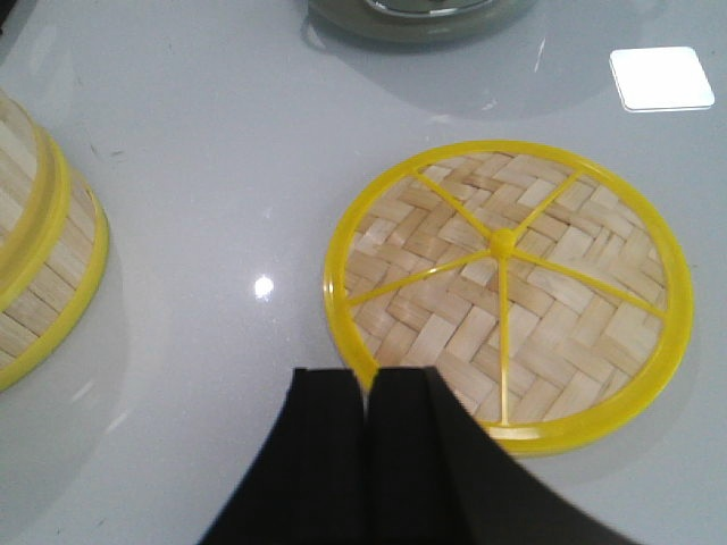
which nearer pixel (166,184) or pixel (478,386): Pixel (478,386).
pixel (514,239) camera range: 32.6 centimeters.
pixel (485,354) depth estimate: 30.4 centimeters.
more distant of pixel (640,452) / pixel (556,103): Pixel (556,103).
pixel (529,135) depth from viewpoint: 42.8 centimeters.
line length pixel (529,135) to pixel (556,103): 4.1 centimeters.
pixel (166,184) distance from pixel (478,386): 28.1 centimeters.
